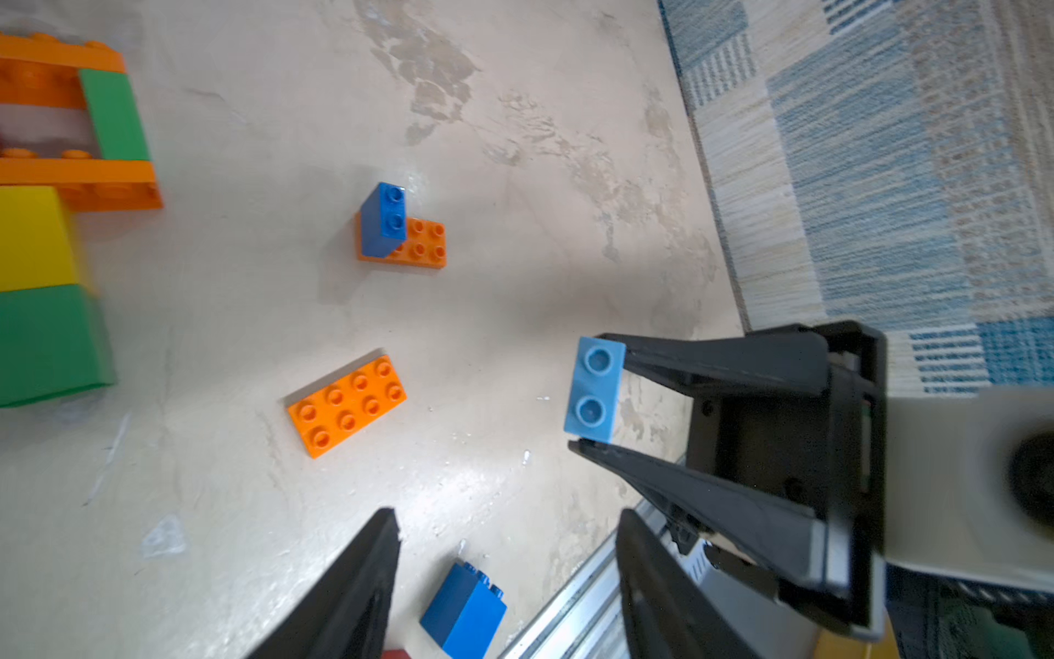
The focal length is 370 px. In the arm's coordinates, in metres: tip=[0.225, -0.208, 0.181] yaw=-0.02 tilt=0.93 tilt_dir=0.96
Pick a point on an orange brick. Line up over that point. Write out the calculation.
Orange brick: at (346, 406)
Where the gripper would land: (346, 468)
Offset right in the image ≈ -0.005 m
Offset up in the image ≈ 0.035 m
Image right, in the arm's axes = (cos(yaw), sin(yaw)) = (cos(-0.02), sin(-0.02)) = (1.000, -0.020)
Image up, in the arm's axes = (-sin(yaw), cos(yaw)) = (0.020, 1.000)
Move = offset right × image right + offset up × image up = -0.005 × (1.000, -0.020) + 0.035 × (0.020, 1.000) = (-0.004, 0.035) m
Target = tip + move = (0.225, -0.208) + (-0.004, 0.035) = (0.221, -0.173) m
Distance to move = √((-0.004)² + 0.035²) = 0.035 m
Already lined up (within 0.02 m)? 0.035 ≥ 0.02, so no
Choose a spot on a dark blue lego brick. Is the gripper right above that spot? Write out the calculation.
Dark blue lego brick: at (463, 616)
Where the gripper would land: (346, 468)
Offset right in the image ≈ 0.069 m
Offset up in the image ≈ -0.081 m
Image right, in the arm's axes = (cos(yaw), sin(yaw)) = (cos(-0.02), sin(-0.02)) = (1.000, -0.020)
Image up, in the arm's axes = (-sin(yaw), cos(yaw)) = (0.020, 1.000)
Move = offset right × image right + offset up × image up = 0.069 × (1.000, -0.020) + (-0.081) × (0.020, 1.000) = (0.067, -0.082) m
Target = tip + move = (0.225, -0.208) + (0.067, -0.082) = (0.292, -0.290) m
Distance to move = √(0.067² + (-0.082)²) = 0.106 m
Lined up (within 0.02 m)? 0.106 ≥ 0.02, so no
